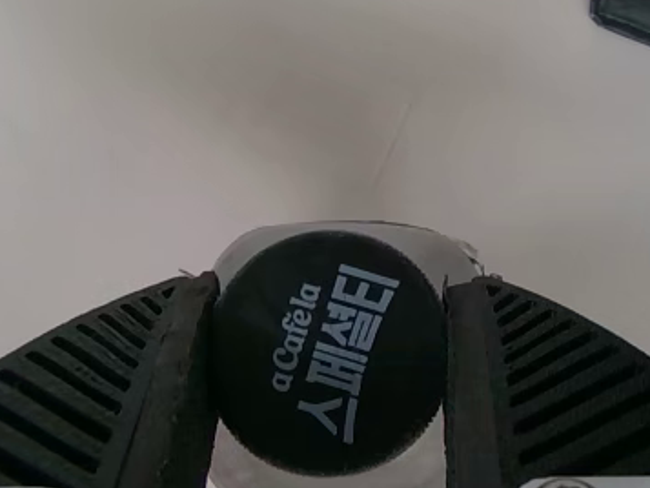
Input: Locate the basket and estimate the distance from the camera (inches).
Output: This photo doesn't show any basket.
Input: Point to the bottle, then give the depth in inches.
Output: [326, 352], 4.3 inches
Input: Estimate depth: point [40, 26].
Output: 14.0 inches
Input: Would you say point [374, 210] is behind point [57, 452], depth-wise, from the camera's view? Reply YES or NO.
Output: YES
